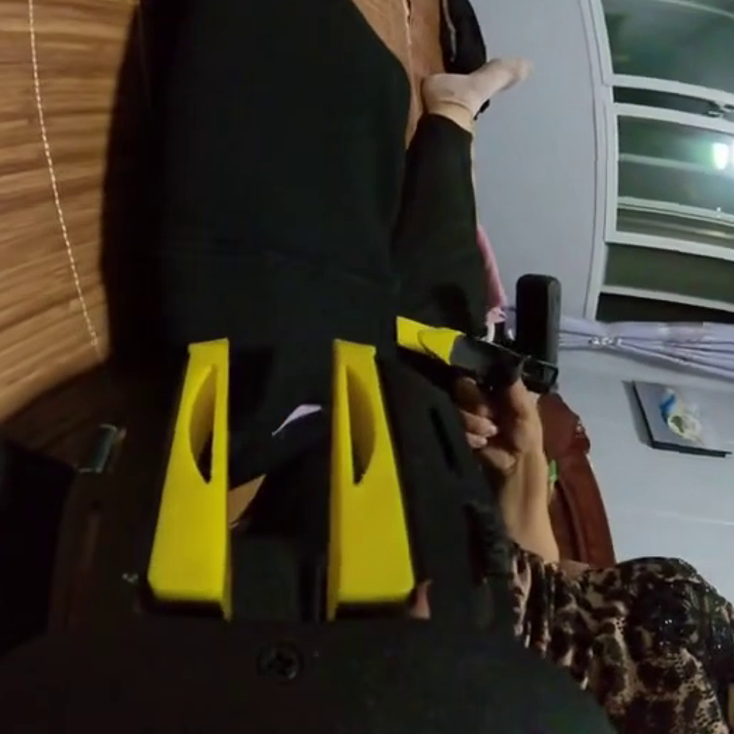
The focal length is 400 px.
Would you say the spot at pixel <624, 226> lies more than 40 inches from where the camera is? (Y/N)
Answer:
Y
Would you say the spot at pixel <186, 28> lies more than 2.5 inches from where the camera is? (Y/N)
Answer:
Y
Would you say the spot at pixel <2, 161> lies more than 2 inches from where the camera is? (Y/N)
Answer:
Y
